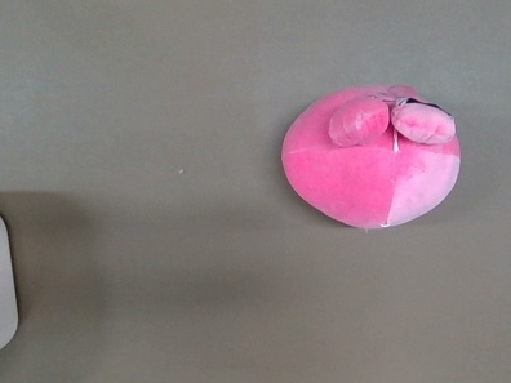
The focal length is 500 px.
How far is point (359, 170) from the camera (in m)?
0.464
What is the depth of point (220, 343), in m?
0.644
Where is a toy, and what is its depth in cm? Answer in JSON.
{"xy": [372, 151], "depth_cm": 45.1}
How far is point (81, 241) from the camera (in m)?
0.625
